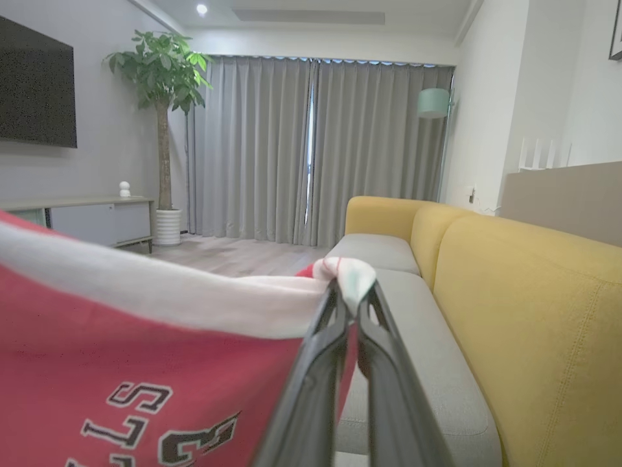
Which of the two, the point at x=173, y=242 or the point at x=590, y=293, is further from the camera?
The point at x=173, y=242.

I'd like to know the distance between the yellow backrest near x=582, y=311 and the point at x=391, y=239. Use m.
2.04 meters.

Is the point at x=574, y=144 at a shallower depth than the yellow backrest near x=582, y=311? Yes or no?
No.

Tell me the distance from the viewpoint to the point at x=269, y=43. Use m.
3.64 meters.

Measure how far the point at x=269, y=43 and the point at x=173, y=242 are from each other. Use m.
2.35 meters.

The point at x=373, y=168: less than 1.6 meters from camera? Yes or no?
No.

Give me the range from the camera to the point at x=223, y=111. Use m.
3.87 meters.

Report the depth value at the point at x=391, y=239. Use m.
2.47 meters.

